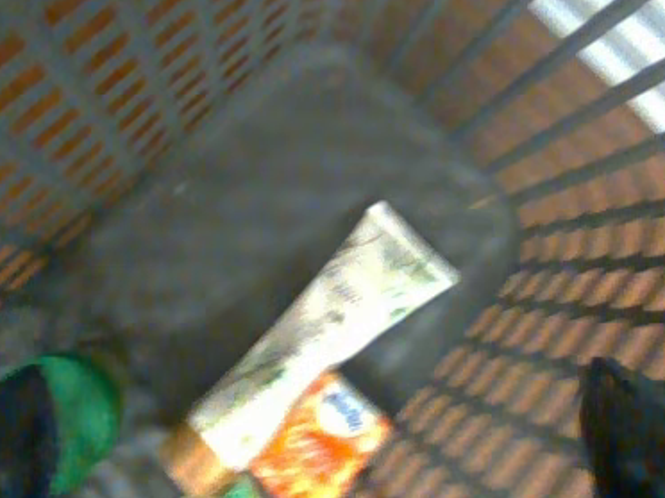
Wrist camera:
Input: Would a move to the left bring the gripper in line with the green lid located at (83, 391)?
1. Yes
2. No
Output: 1.
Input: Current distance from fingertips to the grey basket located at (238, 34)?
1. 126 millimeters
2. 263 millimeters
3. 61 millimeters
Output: 2.
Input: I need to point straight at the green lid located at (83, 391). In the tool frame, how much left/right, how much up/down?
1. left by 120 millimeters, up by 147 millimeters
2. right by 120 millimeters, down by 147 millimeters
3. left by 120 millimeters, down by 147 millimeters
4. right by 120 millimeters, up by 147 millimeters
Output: 3.
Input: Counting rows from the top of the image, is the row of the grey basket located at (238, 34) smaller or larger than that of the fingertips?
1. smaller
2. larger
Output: 1.
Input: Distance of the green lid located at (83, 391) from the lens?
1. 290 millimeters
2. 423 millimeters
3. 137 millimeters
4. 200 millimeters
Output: 1.
